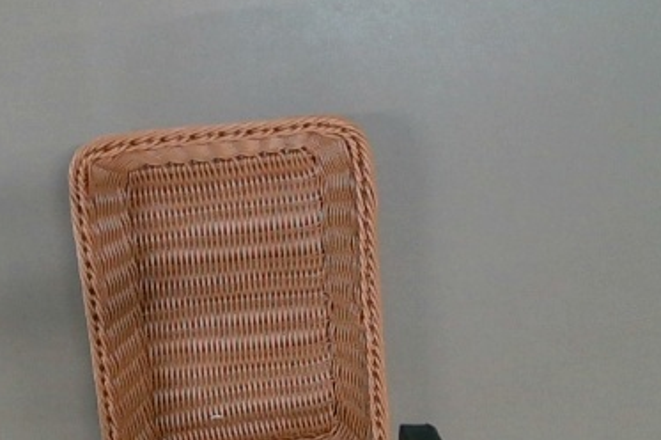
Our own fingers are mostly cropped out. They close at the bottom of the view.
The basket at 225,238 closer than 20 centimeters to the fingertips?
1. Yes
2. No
2
